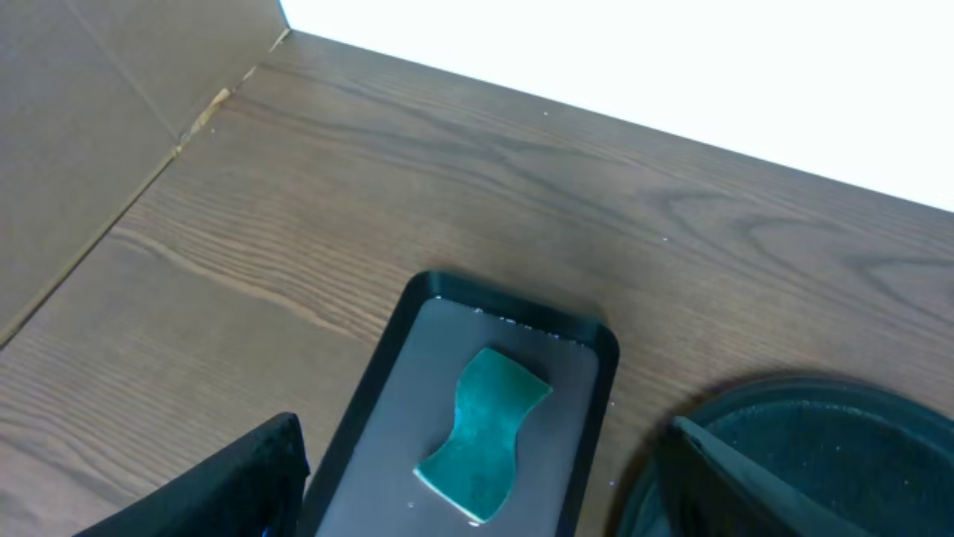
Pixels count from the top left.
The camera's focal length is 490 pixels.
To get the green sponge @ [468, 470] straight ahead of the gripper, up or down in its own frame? Down
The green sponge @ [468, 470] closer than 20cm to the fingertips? No
